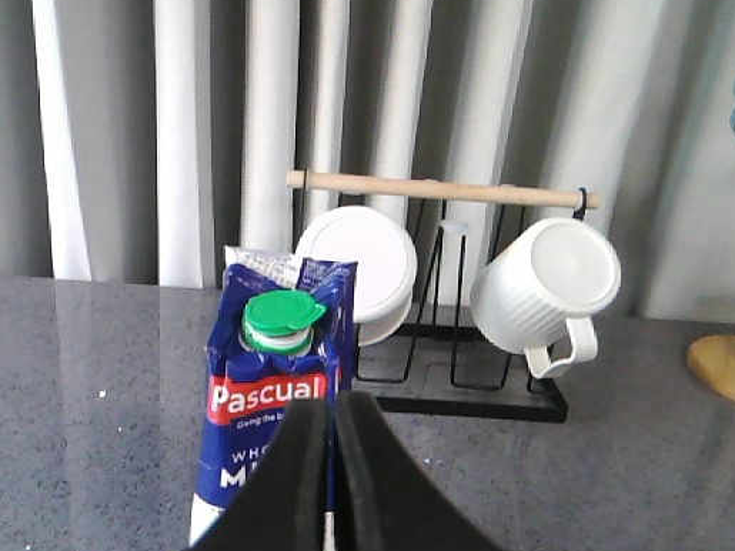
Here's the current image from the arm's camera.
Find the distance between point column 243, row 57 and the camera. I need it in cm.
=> Point column 243, row 57 sits about 66.4 cm away.
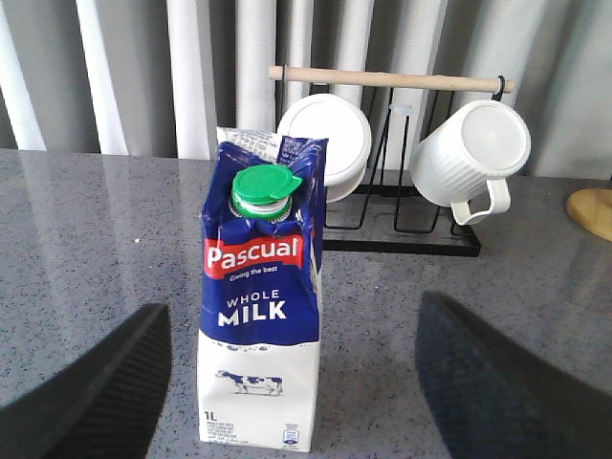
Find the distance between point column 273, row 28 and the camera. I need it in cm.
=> Point column 273, row 28 sits about 57.5 cm away.
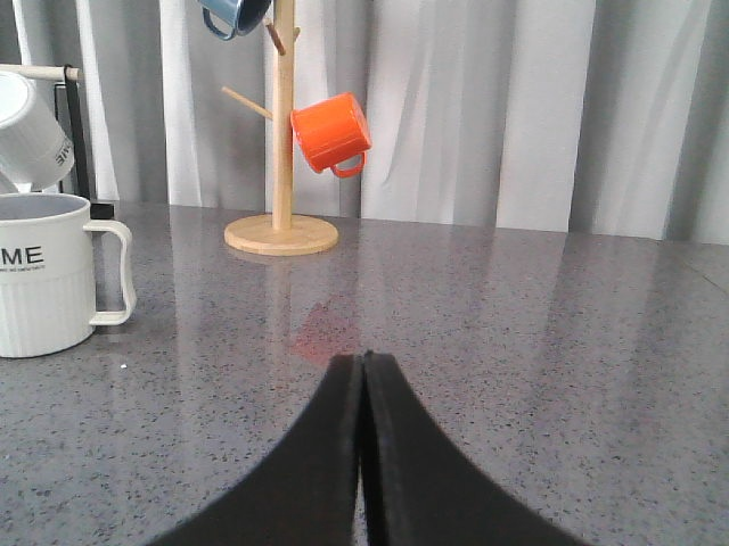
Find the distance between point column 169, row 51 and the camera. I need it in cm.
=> Point column 169, row 51 sits about 71.1 cm away.
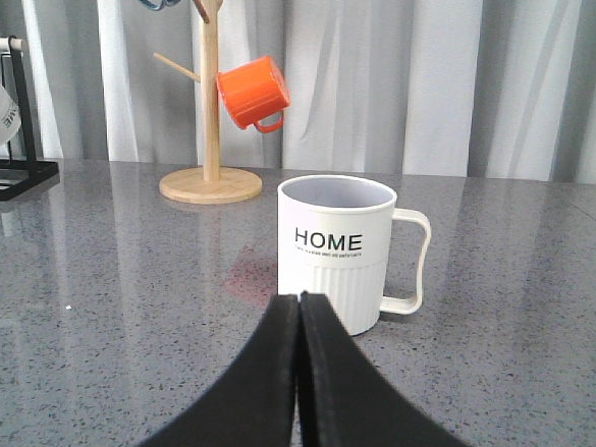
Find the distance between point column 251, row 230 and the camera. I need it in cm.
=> Point column 251, row 230 sits about 53.3 cm away.
